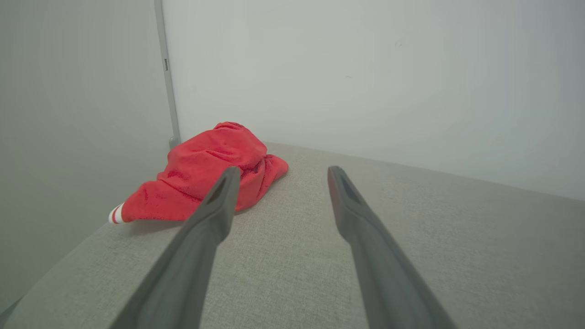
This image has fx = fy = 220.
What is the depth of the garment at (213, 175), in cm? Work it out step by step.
Physical span ≈ 21.2 cm
Edge pixels: (126, 222), (266, 148)
Span in pixels = √((266 - 126)² + (222 - 148)²) = 158 px
Depth = focal length × physical span / span in pixels = 220 × 21.2 / 158 = 29.5 cm
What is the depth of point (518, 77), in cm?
50.5
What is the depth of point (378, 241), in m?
0.066
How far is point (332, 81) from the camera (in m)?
0.639
